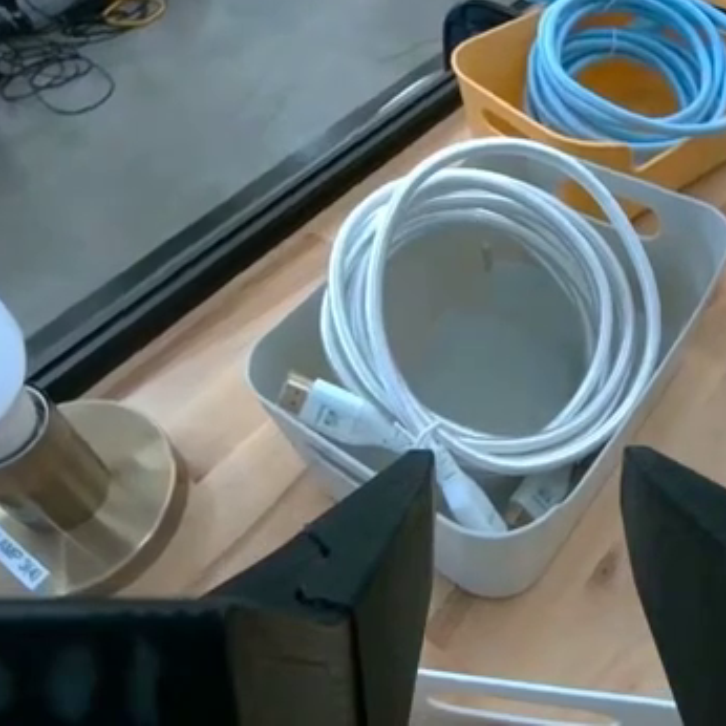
1. What is the remaining forward travel for the fingers to reach the white coil at pixel [492, 286]?
28.9 centimetres
2. Along the approach direction, how far is the grey bin at pixel [680, 254] past the fingertips?
23.7 centimetres
3. to reach the grey bin at pixel [680, 254] do the jaws go right? Reply YES or NO.
YES
4. Gripper aimed at the white coil at pixel [492, 286], within 3 centimetres? Reply YES or NO.
NO
